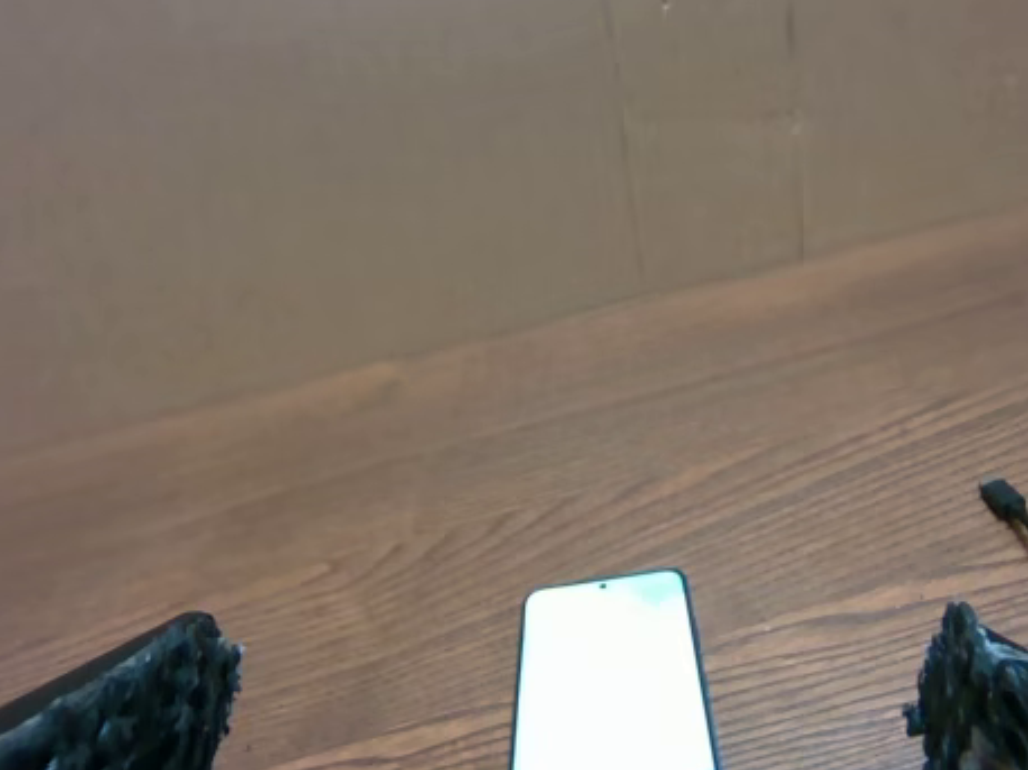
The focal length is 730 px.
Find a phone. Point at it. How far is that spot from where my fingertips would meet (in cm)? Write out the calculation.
Where the fingertips would meet: pixel (582, 654), depth ≈ 9.5 cm
Phone: pixel (616, 741), depth ≈ 26.1 cm
Forward = object depth − fingertip depth = 26.1 − 9.5 = 16.6 cm
Right of the fingertips ≈ 1.0 cm
Down from the fingertips ≈ 9.0 cm
Distance = √(forward² + right² + down²) = √(16.6² + 1.0² + 9.0²) = 18.9 cm
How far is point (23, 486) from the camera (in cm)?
53.9
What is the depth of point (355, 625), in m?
0.35
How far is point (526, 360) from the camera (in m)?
0.57
